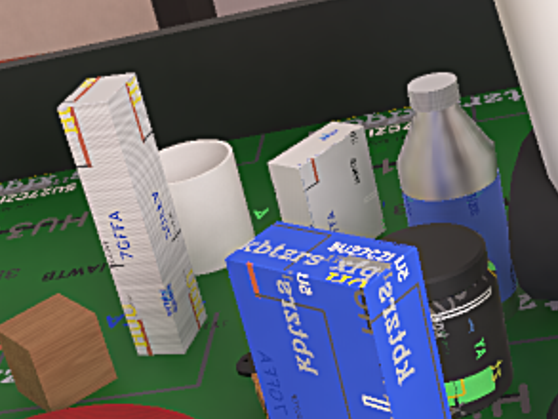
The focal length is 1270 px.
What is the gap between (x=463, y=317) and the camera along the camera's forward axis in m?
0.71

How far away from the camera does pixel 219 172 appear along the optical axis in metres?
0.97

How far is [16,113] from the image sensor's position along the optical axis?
4.065 feet

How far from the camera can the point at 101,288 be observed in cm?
100.7

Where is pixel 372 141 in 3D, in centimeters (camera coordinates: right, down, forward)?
(8.3, -6.0, 114.7)

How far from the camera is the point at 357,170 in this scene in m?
0.95

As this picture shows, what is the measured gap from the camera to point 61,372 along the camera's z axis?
0.85 meters

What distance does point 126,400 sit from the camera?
0.85 metres

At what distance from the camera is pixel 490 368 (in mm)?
736

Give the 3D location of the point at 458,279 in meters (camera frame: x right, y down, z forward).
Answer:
(0.099, 0.039, 0.709)

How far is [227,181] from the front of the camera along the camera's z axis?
97.6cm

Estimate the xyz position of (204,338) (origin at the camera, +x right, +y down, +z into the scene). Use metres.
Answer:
(-0.053, 0.091, 0.899)
